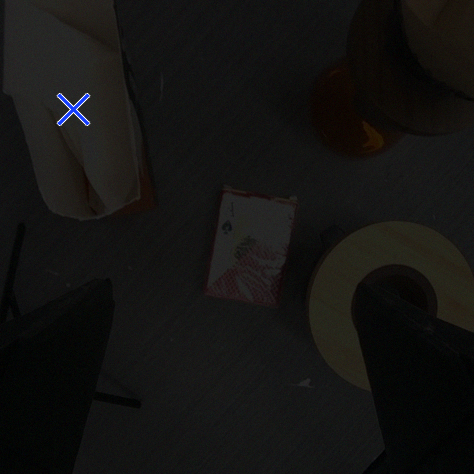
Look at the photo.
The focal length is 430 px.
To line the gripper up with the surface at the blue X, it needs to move 9.6 centimeters to the left.
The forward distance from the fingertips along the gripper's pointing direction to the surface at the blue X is 13.8 centimeters.
